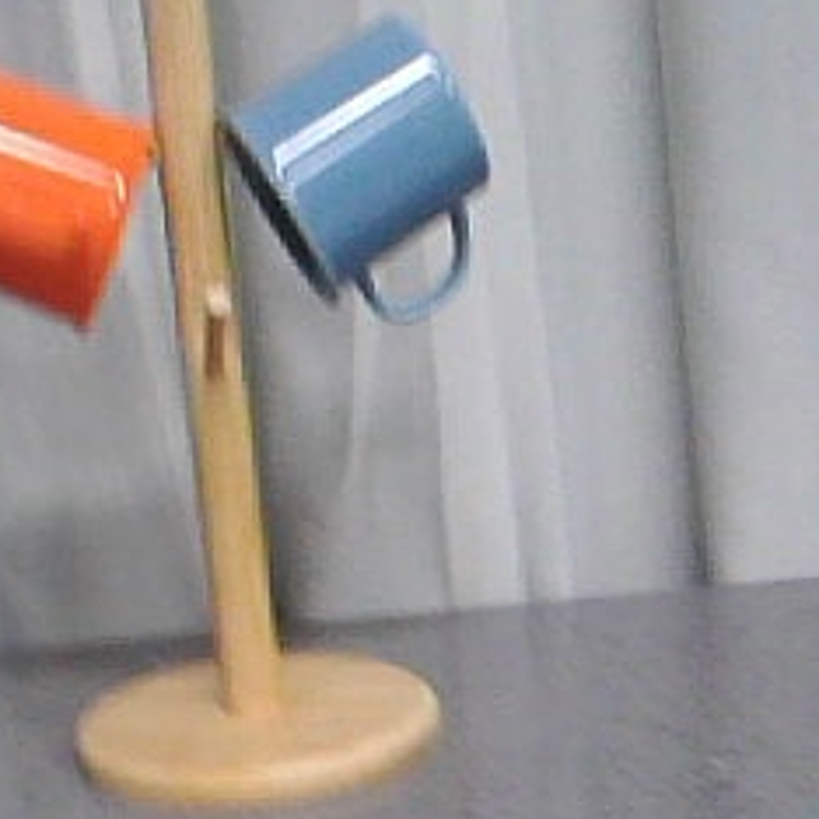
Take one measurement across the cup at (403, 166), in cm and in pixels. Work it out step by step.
Physical size ~ 7.2 cm
Edges: (285, 240), (475, 122)
Apparent size = sqrt((475 - 285)**2 + (240 - 122)**2) = 224 px
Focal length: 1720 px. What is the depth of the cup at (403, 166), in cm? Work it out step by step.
Distance from the camera = focal length * physical size / apparent size = 1720 * 7.2 / 224 = 55.3 cm
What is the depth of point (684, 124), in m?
0.705
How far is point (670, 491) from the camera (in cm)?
76.3
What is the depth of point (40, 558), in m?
0.803
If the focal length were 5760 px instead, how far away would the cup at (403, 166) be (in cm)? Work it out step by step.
Distance from the camera = focal length * physical size / apparent size = 5760 * 7.2 / 224 = 185.1 cm
